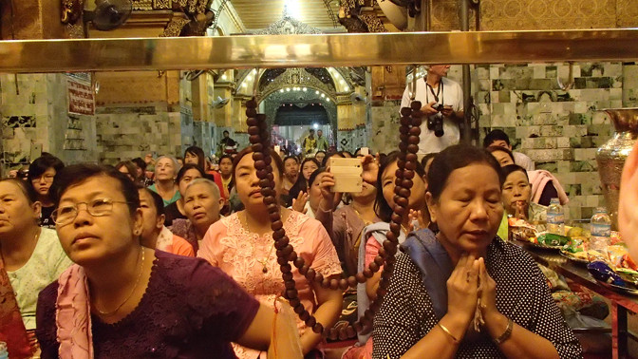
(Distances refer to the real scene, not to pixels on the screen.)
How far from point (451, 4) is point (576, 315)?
3.76 meters

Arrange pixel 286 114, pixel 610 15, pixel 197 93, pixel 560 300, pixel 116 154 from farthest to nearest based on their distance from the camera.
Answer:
pixel 286 114, pixel 197 93, pixel 116 154, pixel 610 15, pixel 560 300

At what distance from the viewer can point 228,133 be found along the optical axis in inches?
674

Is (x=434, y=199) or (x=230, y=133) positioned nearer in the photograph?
(x=434, y=199)

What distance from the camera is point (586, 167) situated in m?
5.98

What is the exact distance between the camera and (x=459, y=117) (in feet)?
14.1

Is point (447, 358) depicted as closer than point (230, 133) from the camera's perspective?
Yes

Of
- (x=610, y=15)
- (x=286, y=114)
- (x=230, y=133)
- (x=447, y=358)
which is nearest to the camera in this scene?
(x=447, y=358)

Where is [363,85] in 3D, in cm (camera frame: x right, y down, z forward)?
(162, -347, 2062)

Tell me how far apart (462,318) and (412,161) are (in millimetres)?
536

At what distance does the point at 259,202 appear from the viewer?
8.50 feet

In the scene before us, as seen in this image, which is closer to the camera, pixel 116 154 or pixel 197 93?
pixel 116 154

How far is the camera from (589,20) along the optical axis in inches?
225

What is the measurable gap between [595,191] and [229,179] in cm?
424

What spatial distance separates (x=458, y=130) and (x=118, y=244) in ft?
11.5

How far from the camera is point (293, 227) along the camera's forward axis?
2.61 meters

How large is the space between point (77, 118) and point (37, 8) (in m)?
2.06

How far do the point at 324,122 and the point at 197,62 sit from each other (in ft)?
85.8

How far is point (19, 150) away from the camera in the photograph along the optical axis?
724 cm

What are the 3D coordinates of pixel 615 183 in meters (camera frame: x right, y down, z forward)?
(1.52, 0.02, 2.88)

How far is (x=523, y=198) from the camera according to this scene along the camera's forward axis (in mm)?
3955

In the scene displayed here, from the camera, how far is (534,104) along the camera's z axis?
5898 millimetres

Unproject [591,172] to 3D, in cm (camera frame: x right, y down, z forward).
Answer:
(292, -8, 600)
